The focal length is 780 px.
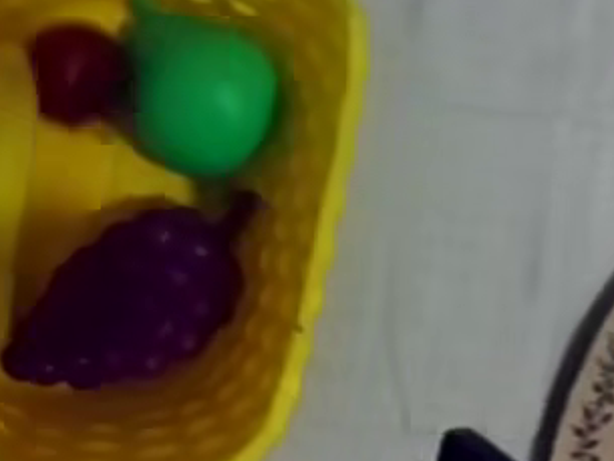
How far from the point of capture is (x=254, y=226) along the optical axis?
33.6 centimetres

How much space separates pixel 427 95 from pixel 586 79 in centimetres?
9.8

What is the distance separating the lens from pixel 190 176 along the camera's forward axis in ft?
1.121

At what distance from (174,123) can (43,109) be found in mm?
65

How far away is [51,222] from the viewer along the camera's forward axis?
13.93 inches

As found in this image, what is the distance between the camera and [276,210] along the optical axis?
1.041 feet

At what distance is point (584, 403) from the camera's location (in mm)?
419

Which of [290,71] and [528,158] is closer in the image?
[290,71]

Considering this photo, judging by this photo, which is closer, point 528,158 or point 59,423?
point 59,423

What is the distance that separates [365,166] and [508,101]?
3.49 inches

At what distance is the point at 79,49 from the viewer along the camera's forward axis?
1.072 ft

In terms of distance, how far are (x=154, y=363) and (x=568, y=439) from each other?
0.244 meters

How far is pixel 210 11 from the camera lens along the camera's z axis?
337 mm

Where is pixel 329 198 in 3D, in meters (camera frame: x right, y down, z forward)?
(0.008, -0.012, 0.280)

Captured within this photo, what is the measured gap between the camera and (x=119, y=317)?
12.46 inches

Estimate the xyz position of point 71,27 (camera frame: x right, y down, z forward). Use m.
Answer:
(-0.104, -0.091, 0.329)

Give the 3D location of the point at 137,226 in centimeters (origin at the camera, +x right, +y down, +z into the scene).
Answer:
(-7.3, -0.2, 33.0)

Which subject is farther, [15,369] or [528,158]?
[528,158]

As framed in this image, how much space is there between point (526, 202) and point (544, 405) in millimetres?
113

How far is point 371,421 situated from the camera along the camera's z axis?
403 millimetres

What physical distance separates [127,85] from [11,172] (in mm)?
67
